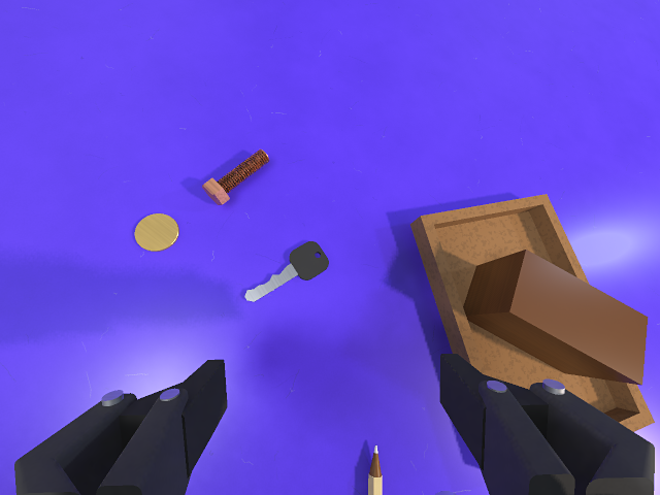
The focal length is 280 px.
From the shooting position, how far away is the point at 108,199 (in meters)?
0.167

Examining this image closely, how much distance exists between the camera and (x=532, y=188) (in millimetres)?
226

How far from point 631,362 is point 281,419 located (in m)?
0.187

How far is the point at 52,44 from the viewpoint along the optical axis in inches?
7.49

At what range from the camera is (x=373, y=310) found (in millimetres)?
175

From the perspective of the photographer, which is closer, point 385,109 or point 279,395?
point 279,395

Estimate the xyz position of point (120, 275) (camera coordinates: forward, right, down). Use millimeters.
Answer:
(156, -119, 16)

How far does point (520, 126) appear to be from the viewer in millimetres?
244

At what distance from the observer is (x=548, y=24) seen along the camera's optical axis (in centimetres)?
29.5

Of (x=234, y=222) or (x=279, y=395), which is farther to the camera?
(x=234, y=222)

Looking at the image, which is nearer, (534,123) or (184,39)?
(184,39)

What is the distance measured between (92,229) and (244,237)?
0.282 feet

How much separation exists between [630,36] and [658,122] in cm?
12.1

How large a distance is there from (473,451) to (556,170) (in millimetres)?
254

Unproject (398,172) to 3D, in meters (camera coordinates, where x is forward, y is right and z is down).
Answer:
(0.208, 0.052, -0.056)

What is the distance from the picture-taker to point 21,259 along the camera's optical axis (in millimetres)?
150

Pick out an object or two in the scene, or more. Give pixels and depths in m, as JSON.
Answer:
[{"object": "coin", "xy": [157, 232], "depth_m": 0.164}, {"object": "bolt", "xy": [234, 177], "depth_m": 0.173}, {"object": "key", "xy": [298, 267], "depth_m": 0.171}, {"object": "block", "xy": [558, 318], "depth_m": 0.145}]

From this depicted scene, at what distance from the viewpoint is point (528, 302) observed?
14.4 cm
